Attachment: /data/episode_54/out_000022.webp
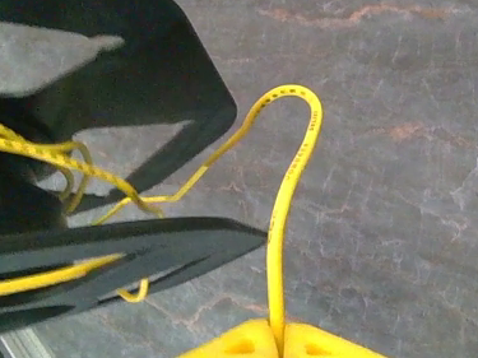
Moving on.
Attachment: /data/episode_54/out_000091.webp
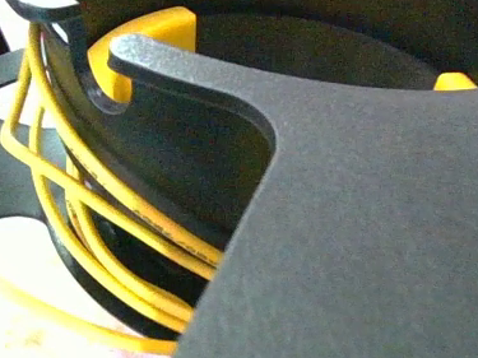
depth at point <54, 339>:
25 inches
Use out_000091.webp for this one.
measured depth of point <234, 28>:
7 inches
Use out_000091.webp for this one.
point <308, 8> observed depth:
7 inches
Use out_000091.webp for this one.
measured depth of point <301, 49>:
7 inches
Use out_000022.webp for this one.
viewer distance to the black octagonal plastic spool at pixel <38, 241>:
4 inches
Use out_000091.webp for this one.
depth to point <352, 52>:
7 inches
